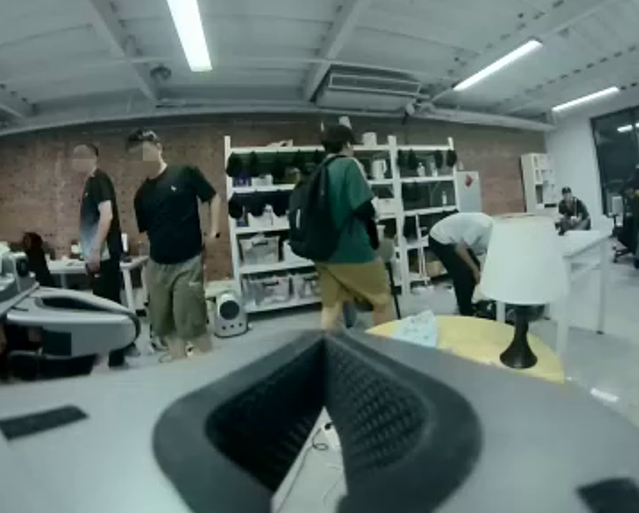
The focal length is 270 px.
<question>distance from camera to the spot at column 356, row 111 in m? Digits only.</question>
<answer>3.62</answer>
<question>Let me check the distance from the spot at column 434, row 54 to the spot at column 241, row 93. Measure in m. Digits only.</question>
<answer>2.68</answer>
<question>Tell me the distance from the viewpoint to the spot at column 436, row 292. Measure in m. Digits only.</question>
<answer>3.39</answer>
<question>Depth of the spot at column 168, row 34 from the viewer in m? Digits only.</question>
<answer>1.86</answer>
